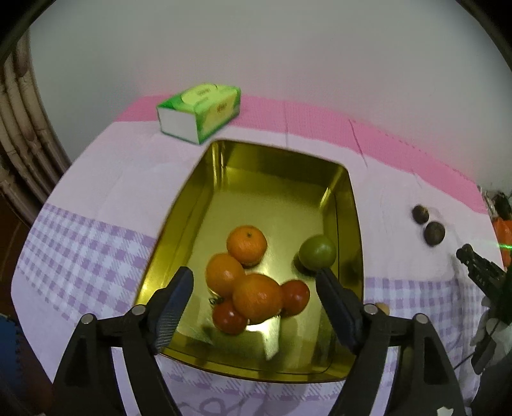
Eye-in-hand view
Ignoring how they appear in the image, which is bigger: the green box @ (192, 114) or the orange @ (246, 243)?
green box

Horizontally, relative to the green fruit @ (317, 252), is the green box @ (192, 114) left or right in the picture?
left

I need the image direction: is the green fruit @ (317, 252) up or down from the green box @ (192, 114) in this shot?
down

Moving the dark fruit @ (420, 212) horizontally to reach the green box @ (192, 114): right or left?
left

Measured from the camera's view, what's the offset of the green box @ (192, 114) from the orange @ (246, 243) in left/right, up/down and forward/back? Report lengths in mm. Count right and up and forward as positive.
(-85, 177, 80)

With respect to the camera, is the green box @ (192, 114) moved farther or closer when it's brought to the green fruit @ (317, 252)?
closer

